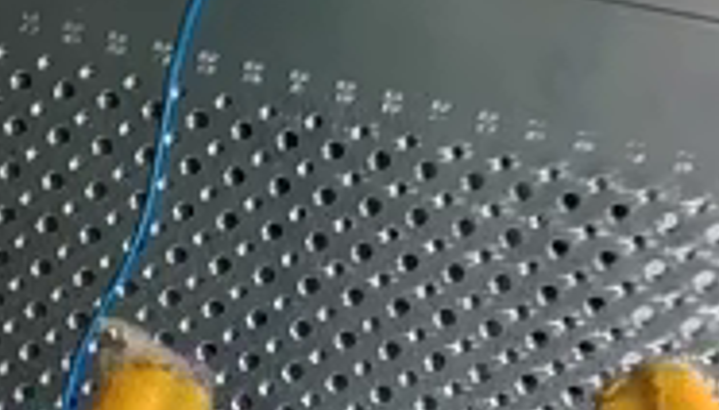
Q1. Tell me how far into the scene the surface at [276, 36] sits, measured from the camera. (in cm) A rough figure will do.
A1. approx. 48cm

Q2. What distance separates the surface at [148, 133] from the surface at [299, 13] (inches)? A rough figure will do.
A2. approx. 3in

